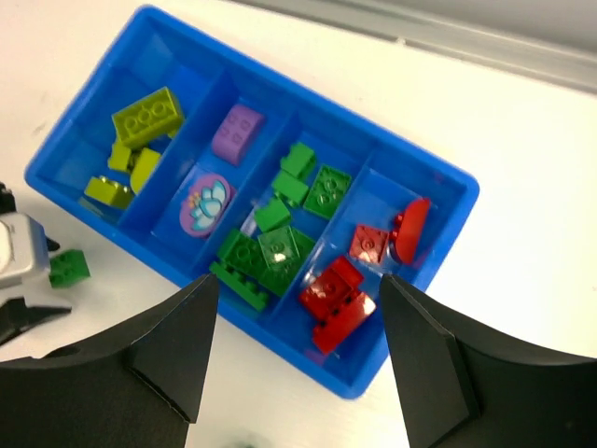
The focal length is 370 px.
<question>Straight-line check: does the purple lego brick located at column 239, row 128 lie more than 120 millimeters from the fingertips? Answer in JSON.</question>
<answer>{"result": true}</answer>
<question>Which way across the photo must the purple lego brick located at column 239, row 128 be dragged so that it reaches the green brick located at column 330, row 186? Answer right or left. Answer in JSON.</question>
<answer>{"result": "right"}</answer>
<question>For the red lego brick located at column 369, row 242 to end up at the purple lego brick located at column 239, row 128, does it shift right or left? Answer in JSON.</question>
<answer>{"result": "left"}</answer>
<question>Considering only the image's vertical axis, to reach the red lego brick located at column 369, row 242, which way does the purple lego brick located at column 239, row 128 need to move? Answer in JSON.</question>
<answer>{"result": "down"}</answer>
